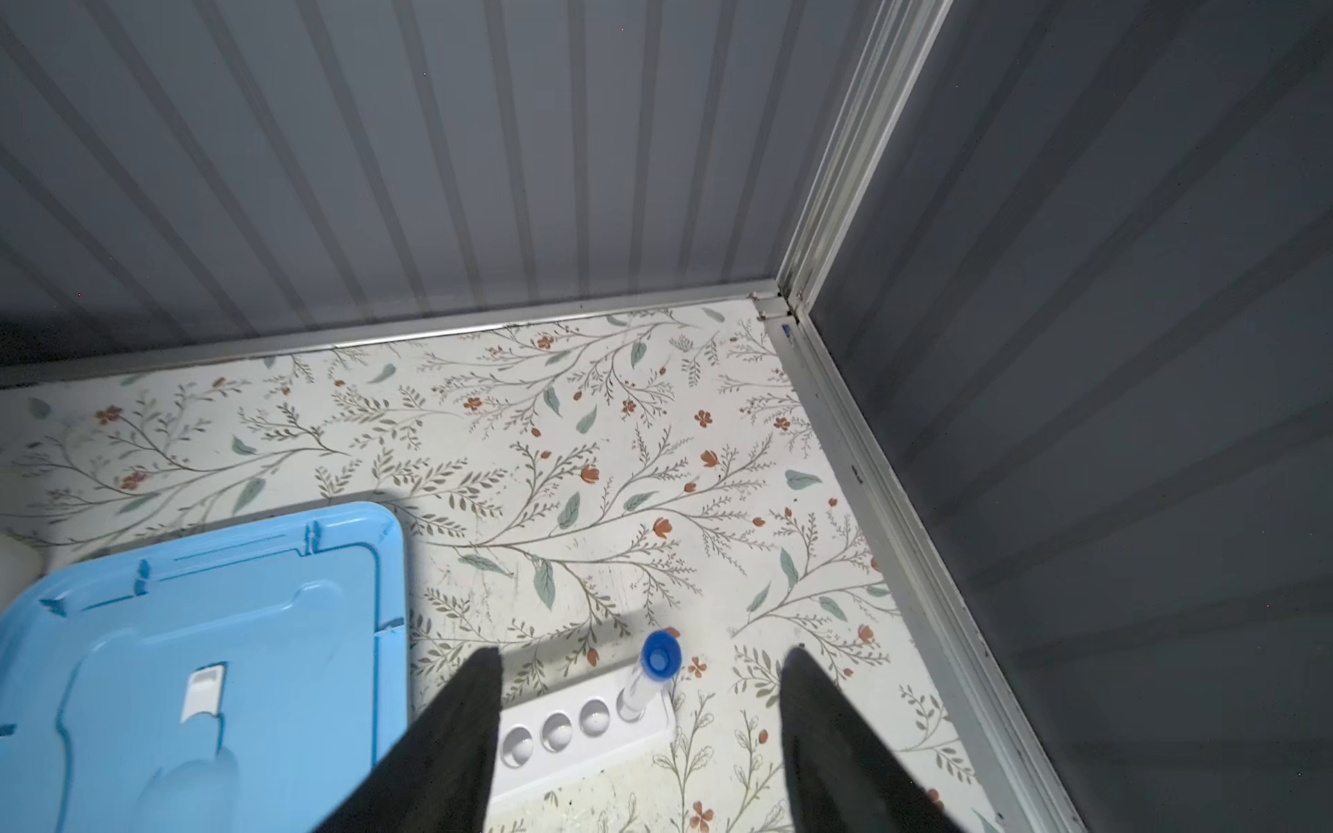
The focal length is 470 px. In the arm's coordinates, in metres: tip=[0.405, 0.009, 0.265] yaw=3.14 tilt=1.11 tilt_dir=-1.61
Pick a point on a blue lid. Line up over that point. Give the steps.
Blue lid: pixel (659, 657)
Going straight down, the gripper lands at: (611, 742)
Offset right in the image: about 0.015 m
Offset up in the image: about 0.018 m
Image right, in the arm's axes = (cos(yaw), sin(yaw)) = (cos(3.14), sin(3.14)) = (-1.000, 0.002)
Image up, in the arm's axes = (-sin(yaw), cos(yaw)) = (-0.002, -1.000)
Move = offset right * image right + offset up * image up = 0.015 * (-1.000, 0.002) + 0.018 * (-0.002, -1.000) = (-0.015, -0.018) m
New position = tip + move = (0.405, 0.009) + (-0.015, -0.018) = (0.390, -0.009) m
Distance to move = sqrt((-0.015)^2 + (-0.018)^2) = 0.023 m
Lined up before the move (within 0.02 m)? 0.023 >= 0.02, so no
